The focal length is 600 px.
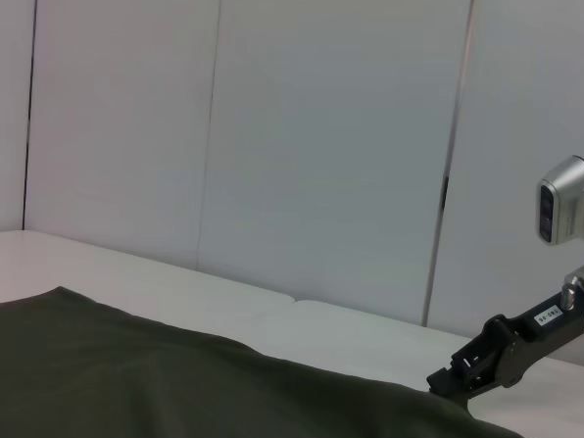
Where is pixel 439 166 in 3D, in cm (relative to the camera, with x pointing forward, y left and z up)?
(81.0, -19.9, 7.2)

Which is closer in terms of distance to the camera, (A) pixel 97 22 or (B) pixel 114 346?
(B) pixel 114 346

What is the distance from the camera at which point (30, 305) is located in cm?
69.3

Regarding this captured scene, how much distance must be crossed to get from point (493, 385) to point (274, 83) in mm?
556

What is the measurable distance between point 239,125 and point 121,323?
40.2 centimetres

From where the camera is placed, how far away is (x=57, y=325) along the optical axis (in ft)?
2.098

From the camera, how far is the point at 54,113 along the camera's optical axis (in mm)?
1110

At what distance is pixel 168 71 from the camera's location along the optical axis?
100.2 cm

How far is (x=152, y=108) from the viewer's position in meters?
1.021

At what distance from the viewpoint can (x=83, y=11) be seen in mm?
1065

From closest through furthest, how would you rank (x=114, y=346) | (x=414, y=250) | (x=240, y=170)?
(x=114, y=346) < (x=414, y=250) < (x=240, y=170)

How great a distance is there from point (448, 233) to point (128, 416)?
50.3 centimetres

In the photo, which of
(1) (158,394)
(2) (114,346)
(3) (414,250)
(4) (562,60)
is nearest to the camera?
(1) (158,394)

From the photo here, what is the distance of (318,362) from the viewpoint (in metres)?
0.635

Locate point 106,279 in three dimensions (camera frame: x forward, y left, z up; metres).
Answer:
(0.857, 0.266, -0.087)

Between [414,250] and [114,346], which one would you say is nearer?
[114,346]

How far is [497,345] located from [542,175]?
1.019ft

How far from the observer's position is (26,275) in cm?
82.9

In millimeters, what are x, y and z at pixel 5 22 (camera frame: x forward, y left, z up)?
(1058, 502, 346)

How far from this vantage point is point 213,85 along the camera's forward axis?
966 millimetres

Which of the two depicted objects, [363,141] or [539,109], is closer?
[539,109]

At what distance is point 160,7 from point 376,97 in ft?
1.354

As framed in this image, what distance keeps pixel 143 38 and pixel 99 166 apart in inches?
9.38
